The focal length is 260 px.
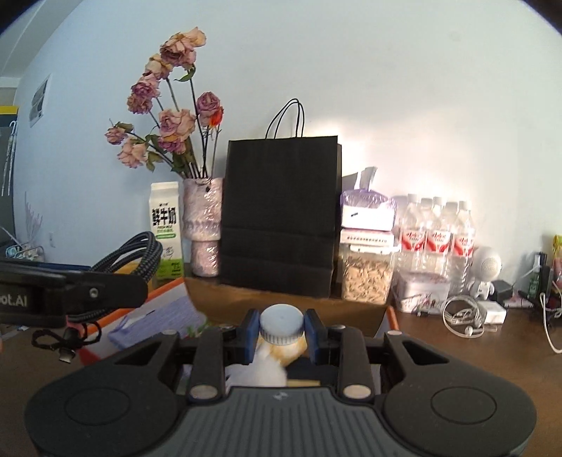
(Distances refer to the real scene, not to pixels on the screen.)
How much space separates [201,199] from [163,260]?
0.173m

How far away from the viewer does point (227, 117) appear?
627 mm

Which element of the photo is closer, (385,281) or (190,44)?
(190,44)

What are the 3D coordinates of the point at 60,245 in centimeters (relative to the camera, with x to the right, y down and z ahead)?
(-124.9, -5.0, 108.6)

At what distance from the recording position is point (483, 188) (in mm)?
470

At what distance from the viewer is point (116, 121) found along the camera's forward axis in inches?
30.17

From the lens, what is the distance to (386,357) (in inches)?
3.15

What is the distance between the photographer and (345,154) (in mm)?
563

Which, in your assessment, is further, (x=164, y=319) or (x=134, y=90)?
(x=134, y=90)

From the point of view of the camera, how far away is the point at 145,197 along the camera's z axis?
785 millimetres

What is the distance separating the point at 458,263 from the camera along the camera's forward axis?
493 millimetres

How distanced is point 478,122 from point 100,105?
4.378ft

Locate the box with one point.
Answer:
(351,309)

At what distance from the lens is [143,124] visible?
72.5 centimetres

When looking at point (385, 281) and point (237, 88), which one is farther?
point (237, 88)

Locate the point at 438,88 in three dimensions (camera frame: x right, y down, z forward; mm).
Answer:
(374, -393, 445)

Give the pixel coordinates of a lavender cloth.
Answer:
(158, 325)

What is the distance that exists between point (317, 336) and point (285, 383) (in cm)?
12.6

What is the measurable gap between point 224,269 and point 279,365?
1.395 ft

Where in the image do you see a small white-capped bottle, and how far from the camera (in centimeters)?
(281,325), 13.0 centimeters
